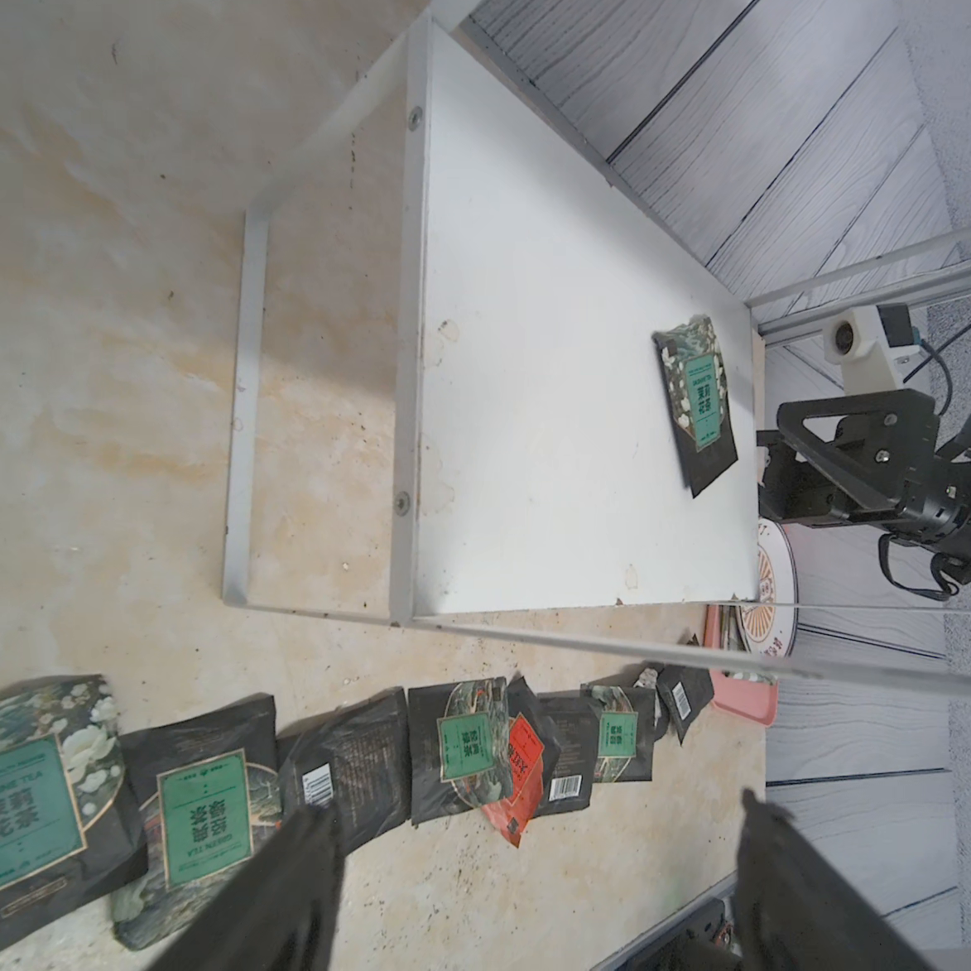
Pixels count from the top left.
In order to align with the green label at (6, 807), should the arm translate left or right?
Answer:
Should be left.
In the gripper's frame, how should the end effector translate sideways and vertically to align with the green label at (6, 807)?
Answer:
Move the gripper 20.3 centimeters left and 11.1 centimeters down.
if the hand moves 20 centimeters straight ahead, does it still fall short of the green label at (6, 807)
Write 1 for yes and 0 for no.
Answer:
0
